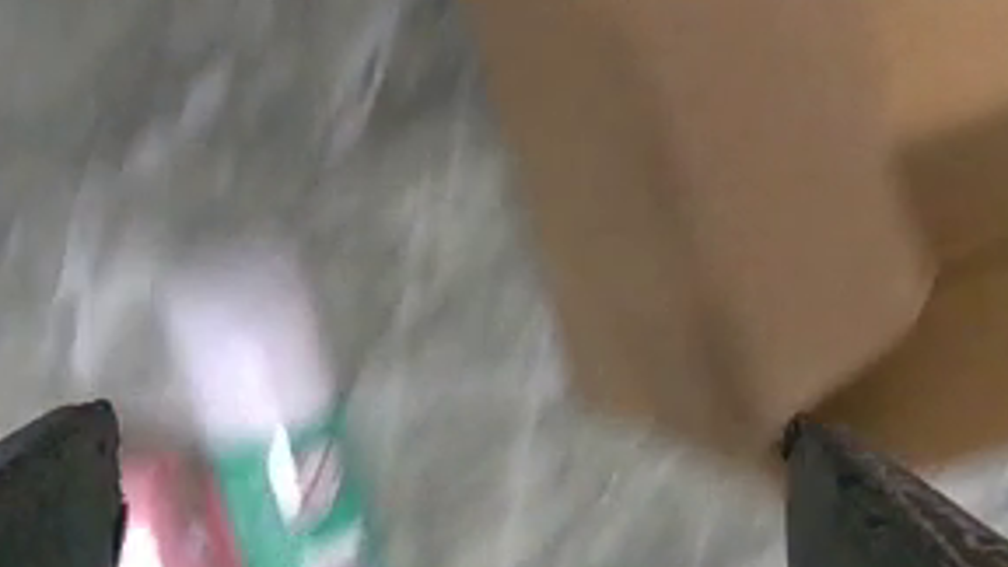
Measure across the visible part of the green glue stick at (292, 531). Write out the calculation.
Real span ≈ 1.8 cm
Opposite edges: (238, 549), (365, 509)
Apparent span = √((365 − 238)² + (549 − 509)²) = 133 px
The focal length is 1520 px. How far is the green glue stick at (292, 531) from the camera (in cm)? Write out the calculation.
Distance from the camera = focal length × real span ÷ apparent span = 1520 × 1.8 ÷ 133 = 20.6 cm
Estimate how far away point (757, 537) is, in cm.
25.8
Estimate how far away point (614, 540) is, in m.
0.247
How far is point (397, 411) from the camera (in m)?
0.228
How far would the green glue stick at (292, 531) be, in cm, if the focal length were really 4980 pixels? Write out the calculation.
Distance from the camera = focal length × real span ÷ apparent span = 4980 × 1.8 ÷ 133 = 67.4 cm
